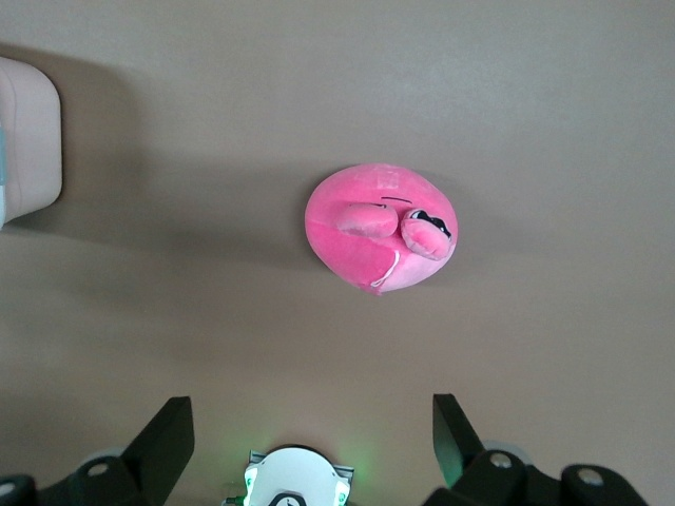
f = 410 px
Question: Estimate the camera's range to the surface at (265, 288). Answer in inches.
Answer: ~24.3 inches

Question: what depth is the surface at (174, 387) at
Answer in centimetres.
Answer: ~68.7 centimetres

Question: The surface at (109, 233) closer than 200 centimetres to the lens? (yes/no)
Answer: Yes

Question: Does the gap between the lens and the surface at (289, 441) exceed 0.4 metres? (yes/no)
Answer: Yes

